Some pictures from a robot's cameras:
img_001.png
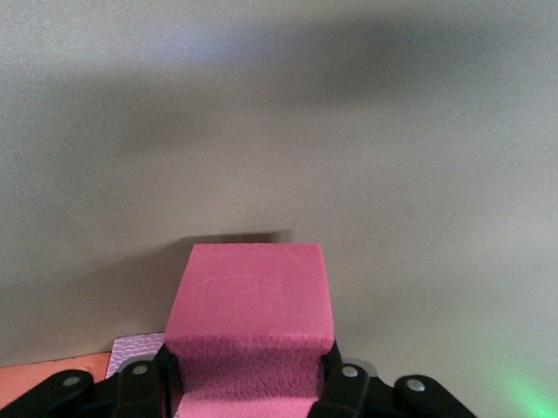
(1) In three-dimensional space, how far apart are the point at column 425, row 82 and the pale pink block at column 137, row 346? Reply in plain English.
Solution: About 0.207 meters.
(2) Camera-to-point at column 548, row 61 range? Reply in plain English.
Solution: About 0.185 meters from the camera.
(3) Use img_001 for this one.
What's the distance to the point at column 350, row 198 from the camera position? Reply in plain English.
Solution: About 0.195 meters.
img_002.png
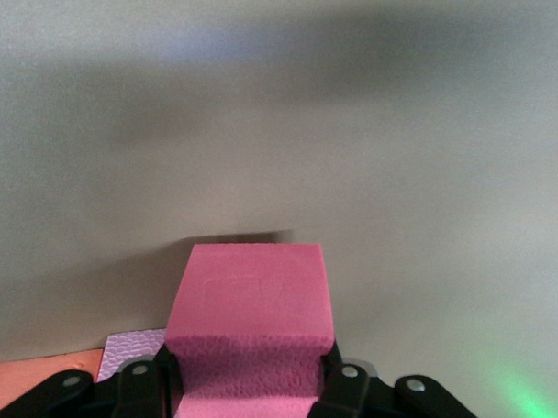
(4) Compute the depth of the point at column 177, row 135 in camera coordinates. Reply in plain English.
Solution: That's 0.157 meters.
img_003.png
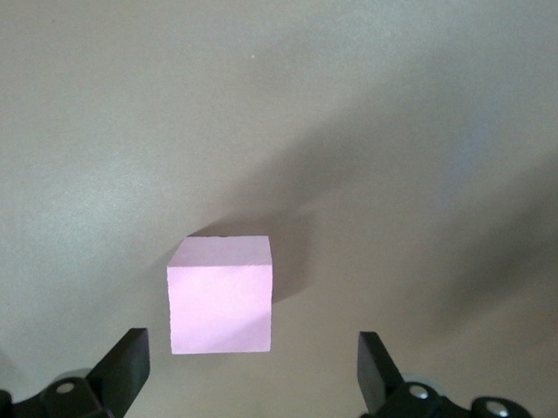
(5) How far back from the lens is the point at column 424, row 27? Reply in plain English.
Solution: Maybe 0.245 meters.
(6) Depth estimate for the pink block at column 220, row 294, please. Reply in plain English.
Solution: About 0.215 meters.
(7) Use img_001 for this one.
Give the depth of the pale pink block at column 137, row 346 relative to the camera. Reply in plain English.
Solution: Estimated at 0.197 meters.
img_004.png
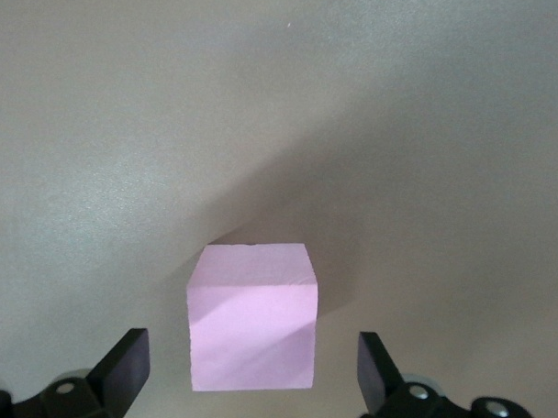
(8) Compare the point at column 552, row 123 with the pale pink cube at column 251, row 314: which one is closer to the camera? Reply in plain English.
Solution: The closer one is the pale pink cube at column 251, row 314.
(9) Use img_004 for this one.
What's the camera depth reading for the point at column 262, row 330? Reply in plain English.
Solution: Somewhere near 0.174 meters.
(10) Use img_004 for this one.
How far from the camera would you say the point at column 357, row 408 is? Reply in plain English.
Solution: Maybe 0.260 meters.
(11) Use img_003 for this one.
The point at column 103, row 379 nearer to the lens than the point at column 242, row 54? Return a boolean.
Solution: True
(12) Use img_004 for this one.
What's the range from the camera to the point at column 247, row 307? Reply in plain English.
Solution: That's 0.171 meters.
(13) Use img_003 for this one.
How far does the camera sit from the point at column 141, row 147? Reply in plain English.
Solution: Close to 0.248 meters.
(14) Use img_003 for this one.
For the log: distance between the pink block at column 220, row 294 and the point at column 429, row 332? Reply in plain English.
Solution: Straight line: 0.190 meters.
